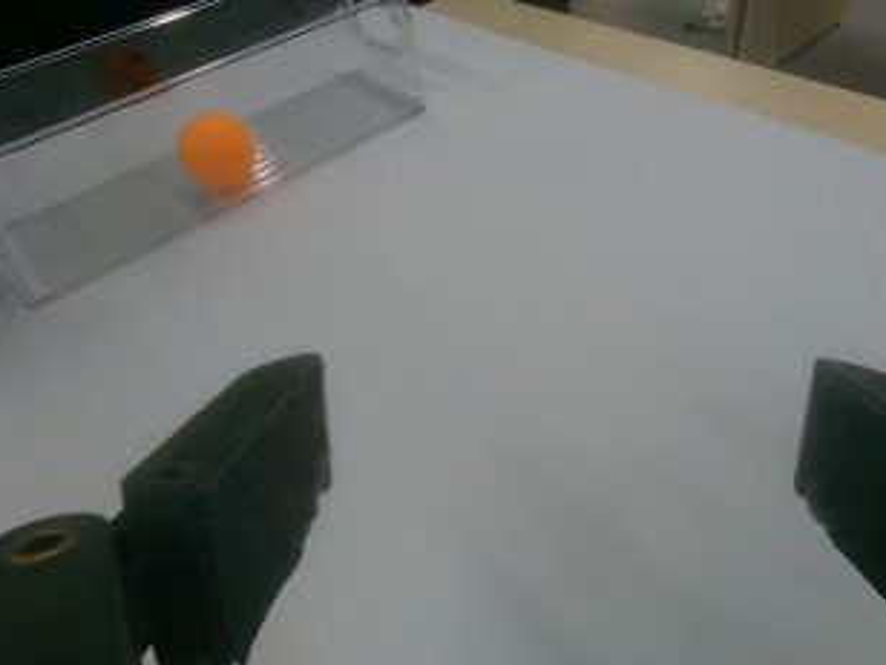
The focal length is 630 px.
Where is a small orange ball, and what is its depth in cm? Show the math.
Pixel: (217, 145)
Edges: (215, 113), (215, 188)
Apparent size = 188 - 113 = 75 px
True size: about 4.0 cm
Depth = focal length * true size / apparent size = 630 * 4.0 / 75 = 33.6 cm
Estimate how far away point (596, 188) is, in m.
0.328
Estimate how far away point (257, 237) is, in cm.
33.0
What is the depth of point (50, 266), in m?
0.326
